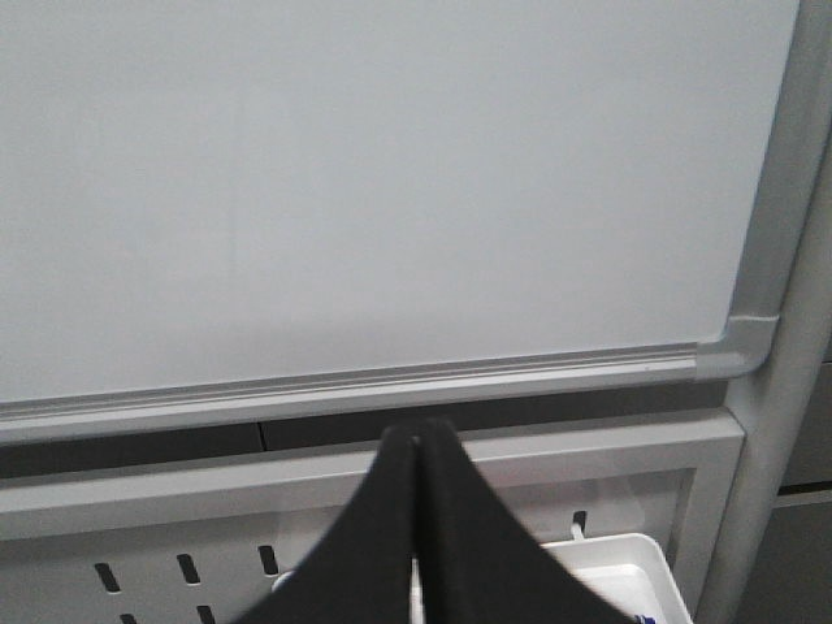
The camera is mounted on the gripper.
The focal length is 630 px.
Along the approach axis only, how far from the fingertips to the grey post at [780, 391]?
Something like 143 mm.
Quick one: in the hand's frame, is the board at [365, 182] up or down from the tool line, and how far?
The up/down offset of the board at [365, 182] from the tool axis, in the end effector's frame, is 31 mm up.
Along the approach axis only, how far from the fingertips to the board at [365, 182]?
Something like 123 mm.
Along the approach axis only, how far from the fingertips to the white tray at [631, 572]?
Something like 157 mm.
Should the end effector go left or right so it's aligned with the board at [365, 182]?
Left, no doubt.
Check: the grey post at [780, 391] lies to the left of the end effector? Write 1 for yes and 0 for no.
0
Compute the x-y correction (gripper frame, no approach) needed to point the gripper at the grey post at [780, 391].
The alignment correction needed for the grey post at [780, 391] in gripper coordinates is 155 mm to the right and 63 mm down.
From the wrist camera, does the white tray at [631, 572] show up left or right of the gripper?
Right, I think.
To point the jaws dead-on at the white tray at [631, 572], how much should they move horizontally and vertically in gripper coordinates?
It's 109 mm to the right and 175 mm down.
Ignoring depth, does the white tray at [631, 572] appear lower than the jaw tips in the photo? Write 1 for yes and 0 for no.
1.
